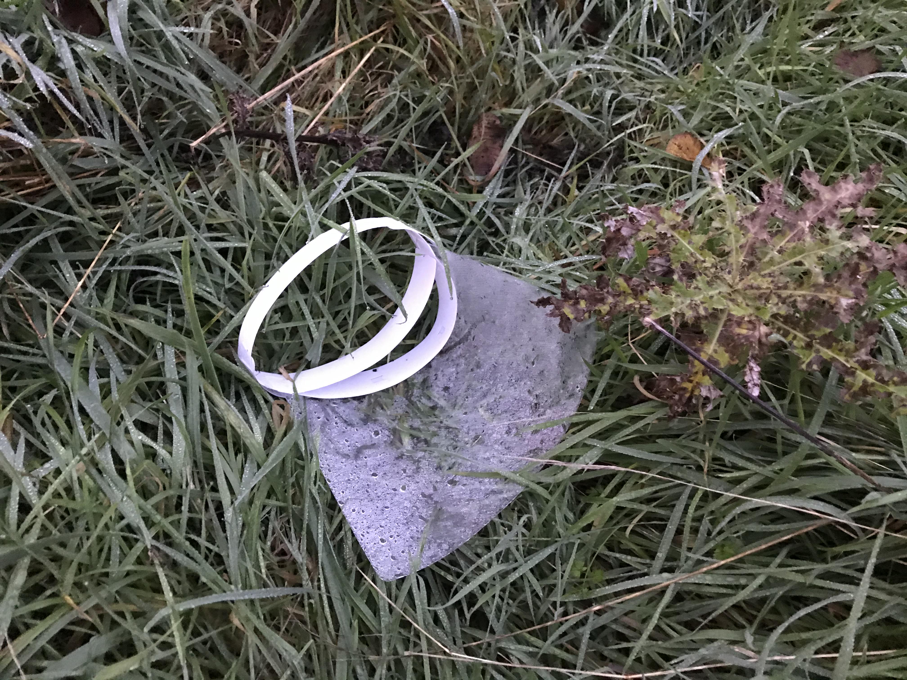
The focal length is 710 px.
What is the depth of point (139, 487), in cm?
53.9
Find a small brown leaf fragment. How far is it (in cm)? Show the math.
Location: (486, 148)
Opposite edges: (481, 183), (491, 113)
Size in pixels = √((491 - 481)² + (183 - 113)²) = 71 px
Actual size ≈ 6.5 cm
Depth = focal length · actual size / size in pixels = 710 · 6.5 / 71 = 65.0 cm
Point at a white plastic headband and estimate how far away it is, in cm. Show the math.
Location: (376, 348)
Opposite edges: (247, 366), (454, 287)
Size in pixels = √((454 - 247)² + (366 - 287)²) = 222 px
Actual size ≈ 18.6 cm
Depth = focal length · actual size / size in pixels = 710 · 18.6 / 222 = 59.5 cm
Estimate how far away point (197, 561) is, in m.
0.531
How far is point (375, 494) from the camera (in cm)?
59.0
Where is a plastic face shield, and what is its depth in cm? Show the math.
Location: (433, 403)
Opposite edges: (351, 526), (520, 281)
Size in pixels = √((520 - 351)² + (526 - 281)²) = 298 px
Actual size ≈ 25.5 cm
Depth = focal length · actual size / size in pixels = 710 · 25.5 / 298 = 60.8 cm
